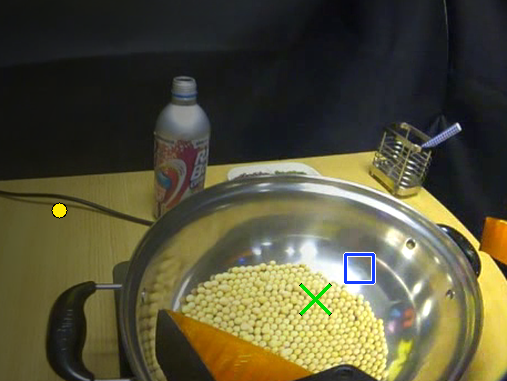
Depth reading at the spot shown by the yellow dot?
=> The camera sees the spot shown by the yellow dot at a depth of 39.3cm.
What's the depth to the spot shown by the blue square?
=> The depth of the spot shown by the blue square is 32.7cm.
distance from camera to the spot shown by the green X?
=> In camera coordinates, the spot shown by the green X has a depth of 29.6cm.
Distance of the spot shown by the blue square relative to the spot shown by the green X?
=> In the real scene, the spot shown by the green X and the spot shown by the blue square are separated by 6.0cm, point to point.
